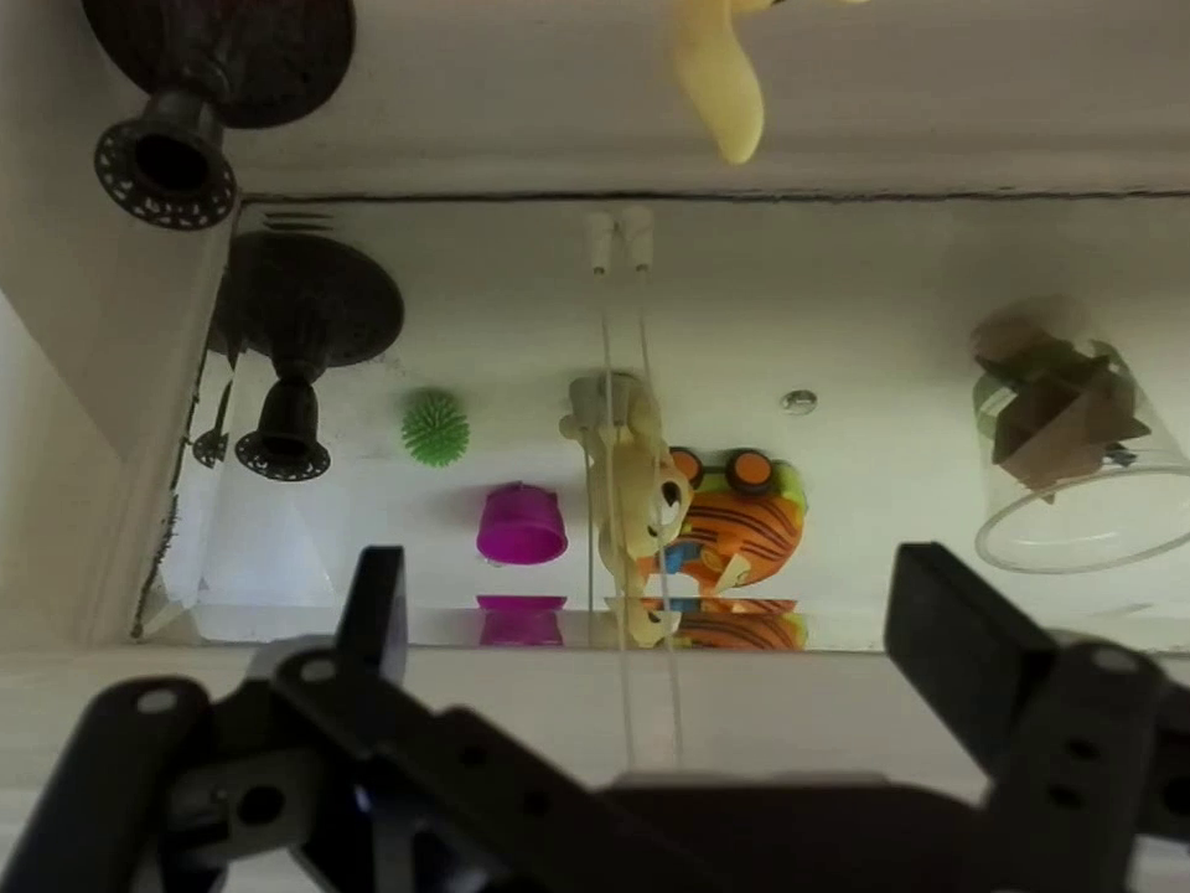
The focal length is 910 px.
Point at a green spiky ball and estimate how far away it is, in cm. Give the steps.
Pixel: (433, 419)
Endpoints: (435, 391), (435, 466)
Size in pixels = 466 - 391 = 75 px
Actual size: about 4.2 cm
Distance = focal length * actual size / size in pixels = 910 * 4.2 / 75 = 51.0 cm
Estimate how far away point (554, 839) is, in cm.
7.9
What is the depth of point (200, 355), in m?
0.331
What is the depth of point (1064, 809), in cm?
8.3
